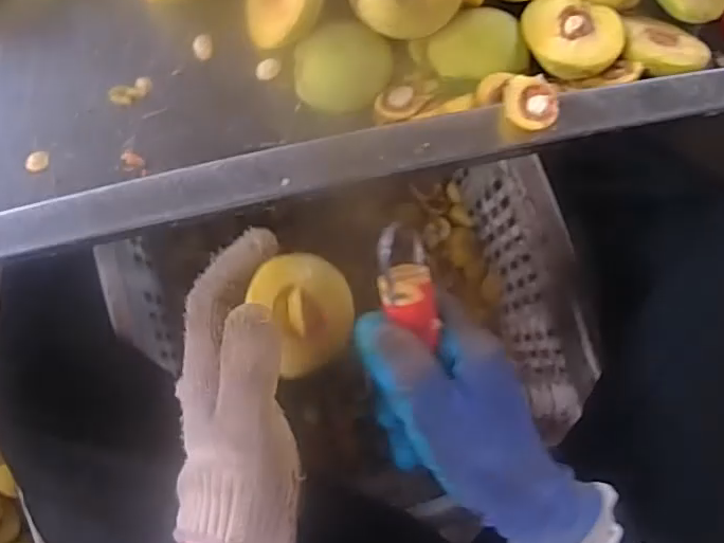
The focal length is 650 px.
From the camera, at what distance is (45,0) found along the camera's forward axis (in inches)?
15.40

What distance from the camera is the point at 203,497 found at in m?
0.30

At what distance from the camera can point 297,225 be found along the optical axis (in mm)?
751

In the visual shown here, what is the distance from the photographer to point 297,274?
1.073 feet

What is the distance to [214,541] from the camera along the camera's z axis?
0.970 feet

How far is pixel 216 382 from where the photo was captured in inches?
11.80

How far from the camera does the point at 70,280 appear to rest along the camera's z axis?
46.1 centimetres

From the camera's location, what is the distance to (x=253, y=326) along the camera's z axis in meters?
0.30
